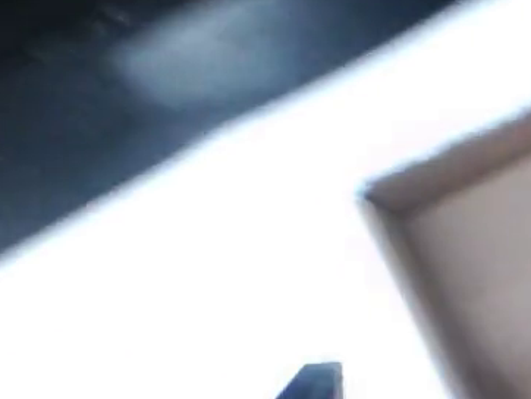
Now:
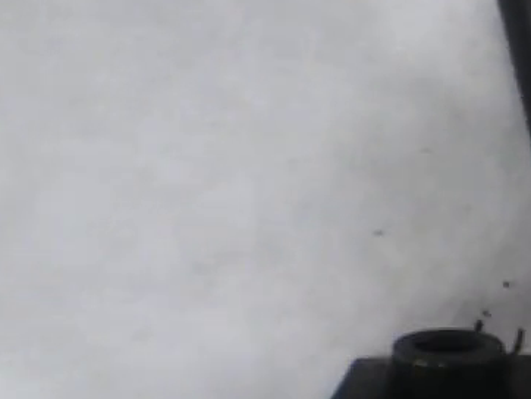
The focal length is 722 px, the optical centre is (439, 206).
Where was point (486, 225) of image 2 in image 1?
out of view
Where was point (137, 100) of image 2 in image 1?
out of view
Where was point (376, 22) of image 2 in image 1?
out of view
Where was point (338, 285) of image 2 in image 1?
out of view
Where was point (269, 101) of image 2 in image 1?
out of view
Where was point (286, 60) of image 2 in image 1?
out of view
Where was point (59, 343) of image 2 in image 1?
out of view
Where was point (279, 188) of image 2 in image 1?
out of view
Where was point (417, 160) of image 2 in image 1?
out of view
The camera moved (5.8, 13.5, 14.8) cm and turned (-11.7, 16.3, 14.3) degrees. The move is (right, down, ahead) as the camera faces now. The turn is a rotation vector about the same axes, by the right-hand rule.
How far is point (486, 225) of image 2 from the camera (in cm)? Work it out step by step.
Match in image 1: out of view, so can't triangulate
Estimated depth ≈ 18.0 cm
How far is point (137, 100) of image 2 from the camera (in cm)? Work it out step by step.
Match in image 1: out of view, so can't triangulate
Estimated depth ≈ 17.2 cm
